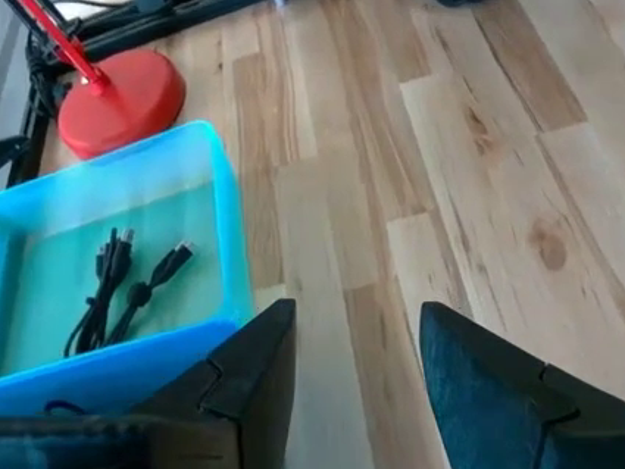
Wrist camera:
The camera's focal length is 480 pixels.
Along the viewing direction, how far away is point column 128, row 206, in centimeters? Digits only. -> 48.1
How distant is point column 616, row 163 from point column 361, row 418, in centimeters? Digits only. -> 26.9
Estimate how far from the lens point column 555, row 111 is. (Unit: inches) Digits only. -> 15.5
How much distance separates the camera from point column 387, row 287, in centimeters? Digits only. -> 36.1
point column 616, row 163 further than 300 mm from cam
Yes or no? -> yes
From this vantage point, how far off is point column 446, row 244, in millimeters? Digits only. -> 364
